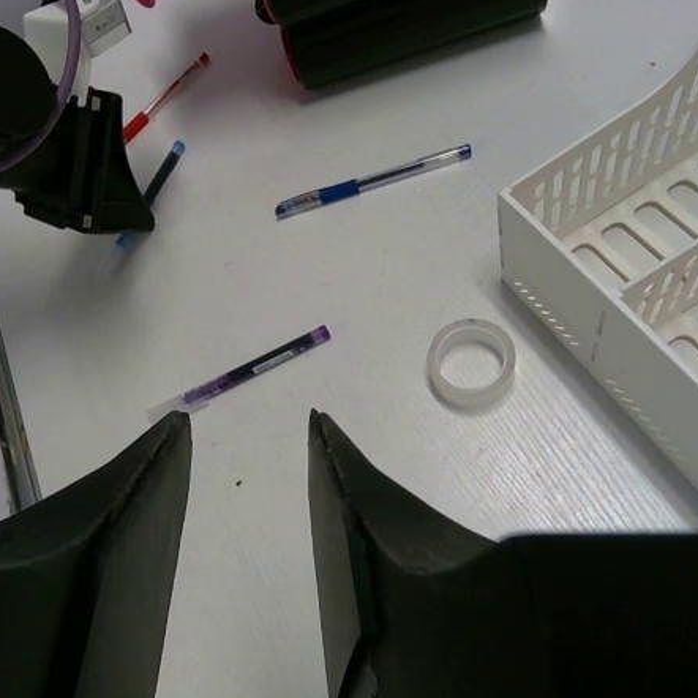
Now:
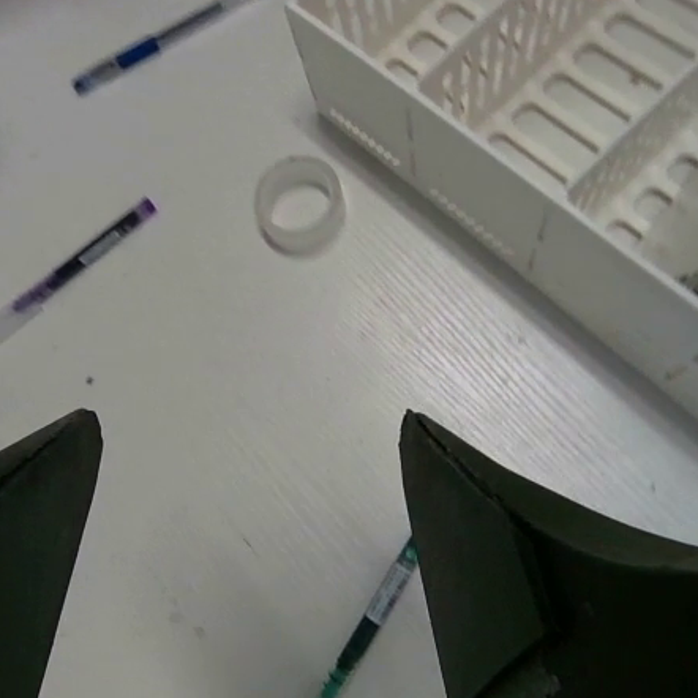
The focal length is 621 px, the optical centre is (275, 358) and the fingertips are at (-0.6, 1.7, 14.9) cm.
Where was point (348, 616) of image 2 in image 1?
out of view
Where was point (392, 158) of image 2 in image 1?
[571, 339]
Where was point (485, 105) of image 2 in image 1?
[676, 306]
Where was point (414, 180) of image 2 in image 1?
[591, 365]
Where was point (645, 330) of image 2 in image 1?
out of view
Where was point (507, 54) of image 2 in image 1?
out of view
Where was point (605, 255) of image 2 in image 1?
out of view
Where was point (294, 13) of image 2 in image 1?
[505, 201]
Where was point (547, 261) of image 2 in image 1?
out of view
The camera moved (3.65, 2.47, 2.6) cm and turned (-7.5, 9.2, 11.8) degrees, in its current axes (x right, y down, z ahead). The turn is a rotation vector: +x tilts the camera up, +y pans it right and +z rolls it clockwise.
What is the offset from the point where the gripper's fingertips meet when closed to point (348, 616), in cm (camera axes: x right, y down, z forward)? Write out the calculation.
Match in image 1: out of view, so can't triangulate
Depth by eye ~ 30.9 cm
Right of the camera = (x - centre x) * depth / focal length = (348 - 275) * 30.9 / 621 = 3.6 cm
Down from the camera = (y - centre y) * depth / focal length = (616 - 358) * 30.9 / 621 = 12.8 cm
From the fingertips = (right, down, depth) - fingertips = (3.6, 12.8, 30.9) - (-0.6, 1.7, 14.9) = (4.2, 11.1, 16.0) cm
Is that point where the fingertips would close? no
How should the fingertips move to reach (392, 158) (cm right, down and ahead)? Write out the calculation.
Match in image 1: (571, 339)
Lens distortion: small
Corrected for the turn = (571, 339) rotated by (7.5, -9.2, -11.8) degrees = (443, 213)
Disparity in y = 213 - 158 = 55 px
Pixels from centre = 213 - 358 = -145 px
Depth = (focal length * move down - pixels from centre * move ahead) / disparity = (621 * 2.47 - (-145) * 2.6) / 55 = (1533.87 - (-377)) / 55 = 1910.87 / 55 = 34.7 cm
Right of the camera = (x - centre x) * depth / focal length = (392 - 275) * 34.7 / 621 = 6.5 cm
Down from the camera = (y - centre y) * depth / focal length = (158 - 358) * 34.7 / 621 = -11.2 cm
From the fingertips = (right, down, depth) - fingertips = (6.5, -11.2, 34.7) - (-0.6, 1.7, 14.9) = (7.1, -12.9, 19.8) cm
Is that point where the fingertips would close? no
